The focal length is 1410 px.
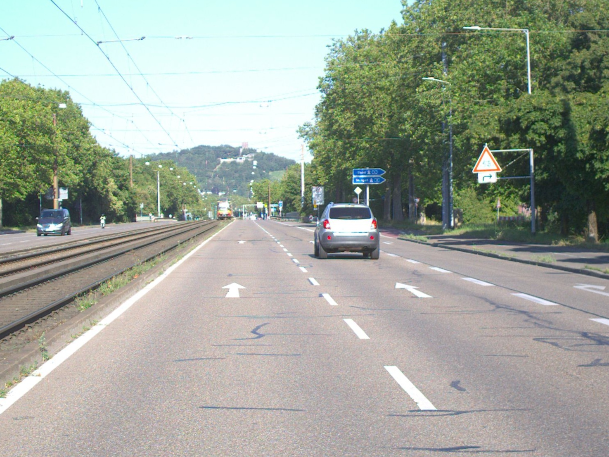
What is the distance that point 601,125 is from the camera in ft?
129

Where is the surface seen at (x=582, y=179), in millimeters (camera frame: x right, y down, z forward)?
(9580, -1687, 48987)

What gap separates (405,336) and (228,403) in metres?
6.09

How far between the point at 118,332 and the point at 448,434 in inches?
323

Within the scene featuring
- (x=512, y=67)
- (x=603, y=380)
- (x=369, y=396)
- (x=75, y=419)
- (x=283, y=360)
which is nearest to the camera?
(x=75, y=419)

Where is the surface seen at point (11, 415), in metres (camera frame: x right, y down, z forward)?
(-2.18, 1.38, 10.47)

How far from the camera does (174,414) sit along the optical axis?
1048 centimetres

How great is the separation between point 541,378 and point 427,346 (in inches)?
118

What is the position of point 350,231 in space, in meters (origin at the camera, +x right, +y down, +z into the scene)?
(1.35, 0.08, 41.82)

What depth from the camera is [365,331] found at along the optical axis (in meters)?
17.6

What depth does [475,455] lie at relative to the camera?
8890 mm

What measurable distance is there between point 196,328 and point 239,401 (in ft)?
22.2

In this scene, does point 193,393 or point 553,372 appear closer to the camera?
point 193,393

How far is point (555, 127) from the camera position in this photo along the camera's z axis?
47275mm

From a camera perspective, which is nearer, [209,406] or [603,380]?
[209,406]

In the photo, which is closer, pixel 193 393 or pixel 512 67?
pixel 193 393

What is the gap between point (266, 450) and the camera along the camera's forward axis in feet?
29.5

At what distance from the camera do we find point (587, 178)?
48.6 meters

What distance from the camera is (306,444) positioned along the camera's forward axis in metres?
9.24

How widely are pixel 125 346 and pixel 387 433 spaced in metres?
6.34

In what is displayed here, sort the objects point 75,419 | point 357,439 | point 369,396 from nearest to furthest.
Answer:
point 357,439, point 75,419, point 369,396

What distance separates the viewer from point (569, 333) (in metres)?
17.5

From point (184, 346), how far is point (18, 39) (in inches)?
794
